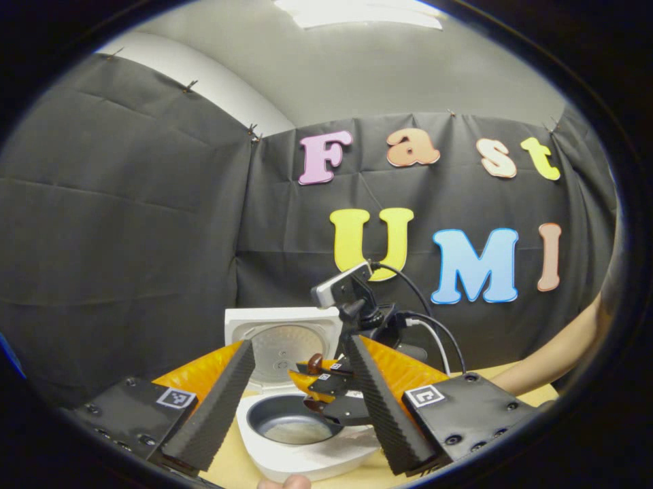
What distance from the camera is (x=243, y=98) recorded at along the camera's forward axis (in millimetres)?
1781

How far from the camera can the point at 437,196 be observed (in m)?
0.81

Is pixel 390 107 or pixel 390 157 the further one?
pixel 390 107

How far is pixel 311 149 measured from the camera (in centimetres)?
109.4

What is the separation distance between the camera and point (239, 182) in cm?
109.0

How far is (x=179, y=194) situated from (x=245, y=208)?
1.303 feet

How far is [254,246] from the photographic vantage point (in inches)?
40.49

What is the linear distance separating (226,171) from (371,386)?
119.6 cm

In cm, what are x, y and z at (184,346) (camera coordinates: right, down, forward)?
(-60.5, 51.5, 70.2)

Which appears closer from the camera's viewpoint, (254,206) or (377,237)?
(377,237)

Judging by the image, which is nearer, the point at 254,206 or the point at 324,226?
the point at 324,226

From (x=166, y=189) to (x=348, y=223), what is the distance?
794 millimetres

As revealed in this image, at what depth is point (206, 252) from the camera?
2.905 ft

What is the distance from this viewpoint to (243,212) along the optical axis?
1.10 m

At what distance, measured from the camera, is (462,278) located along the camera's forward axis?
708 millimetres

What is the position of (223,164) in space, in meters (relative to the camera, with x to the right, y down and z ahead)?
(-0.535, -0.490, 0.990)

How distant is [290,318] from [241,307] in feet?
2.41
